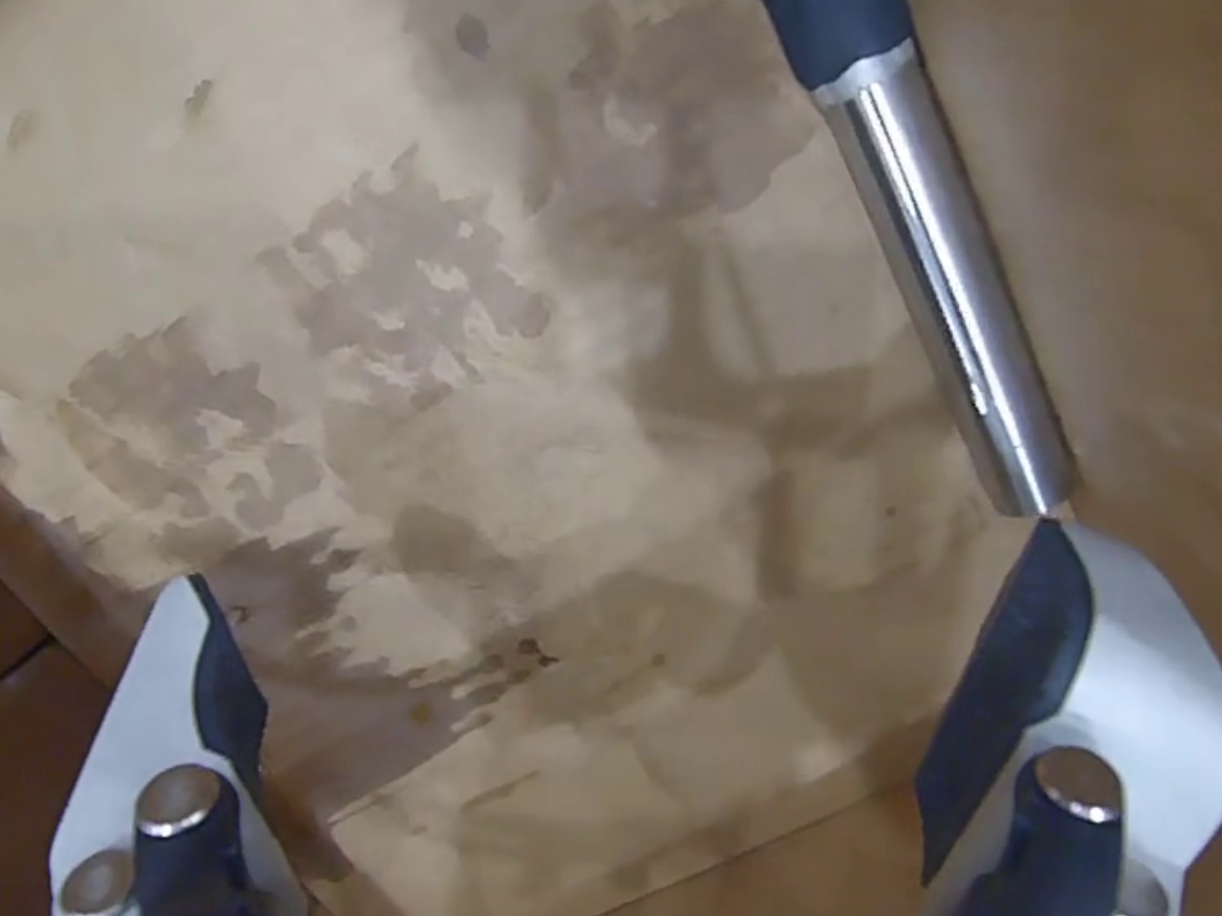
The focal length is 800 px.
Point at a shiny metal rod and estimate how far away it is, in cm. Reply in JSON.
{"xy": [915, 206], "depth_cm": 14.2}
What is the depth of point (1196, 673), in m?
0.08
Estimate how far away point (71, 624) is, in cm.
18.1
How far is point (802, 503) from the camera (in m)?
0.17
